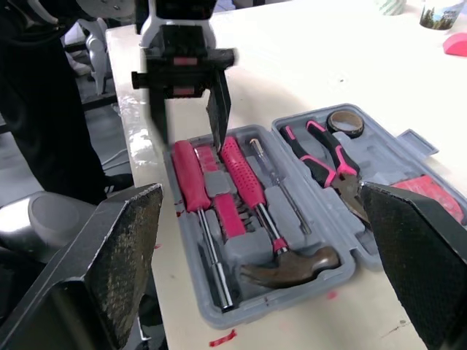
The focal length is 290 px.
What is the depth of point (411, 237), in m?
0.073
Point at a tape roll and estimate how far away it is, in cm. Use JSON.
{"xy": [346, 122], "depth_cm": 34.1}
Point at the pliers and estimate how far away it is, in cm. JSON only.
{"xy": [343, 179], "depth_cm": 27.7}
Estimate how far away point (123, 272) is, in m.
0.068
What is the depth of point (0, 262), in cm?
27.1
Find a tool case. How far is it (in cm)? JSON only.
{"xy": [388, 160], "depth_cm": 29.8}
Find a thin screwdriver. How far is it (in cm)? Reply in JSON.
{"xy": [263, 160], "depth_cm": 30.2}
